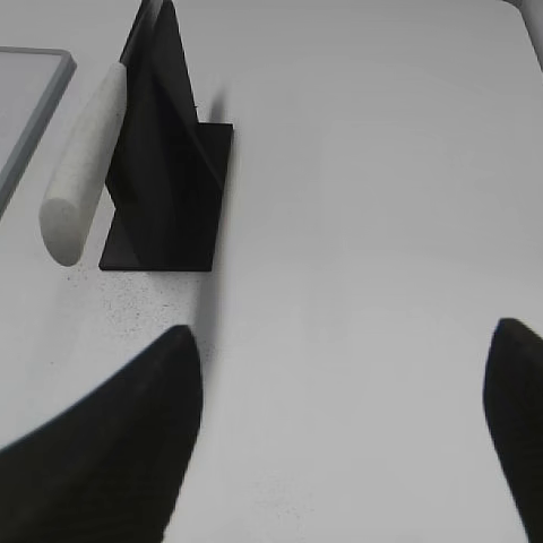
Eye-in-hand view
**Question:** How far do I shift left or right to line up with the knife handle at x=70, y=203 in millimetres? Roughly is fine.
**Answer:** 119 mm left

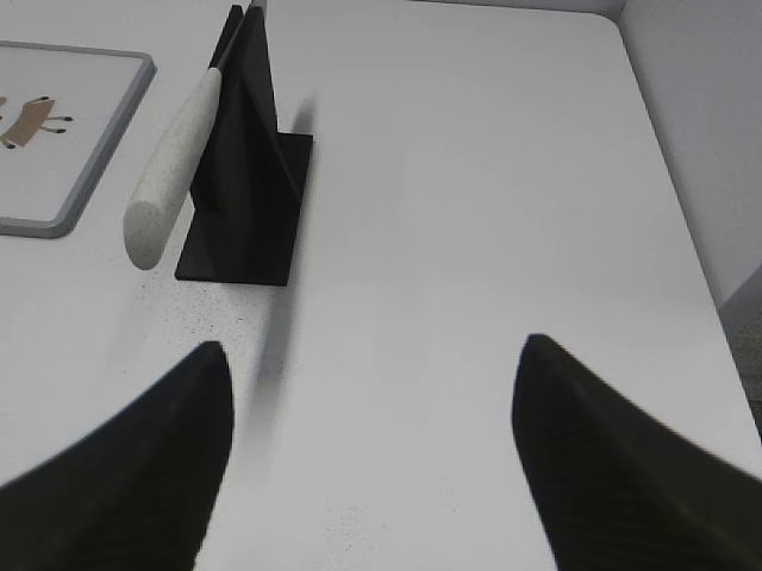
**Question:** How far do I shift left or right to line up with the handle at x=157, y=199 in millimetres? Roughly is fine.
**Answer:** 94 mm left

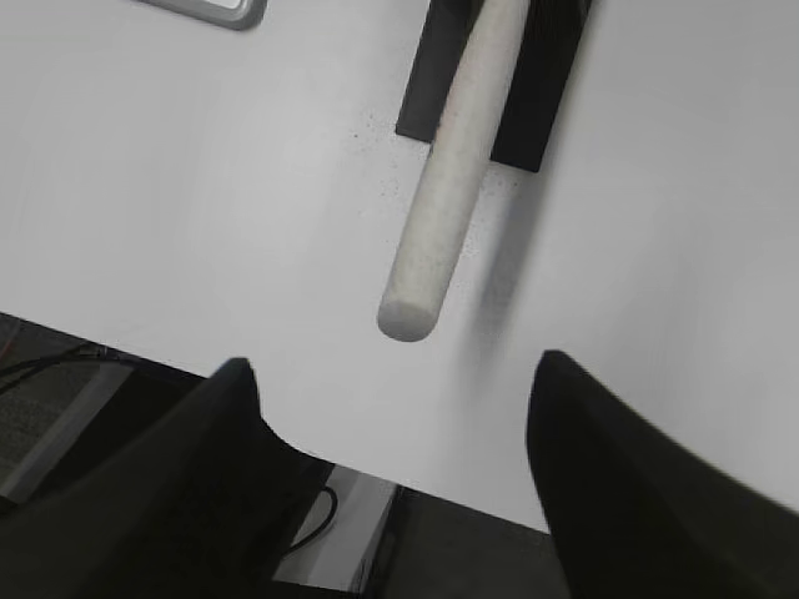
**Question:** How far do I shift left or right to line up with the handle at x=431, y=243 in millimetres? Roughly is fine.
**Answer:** 12 mm right

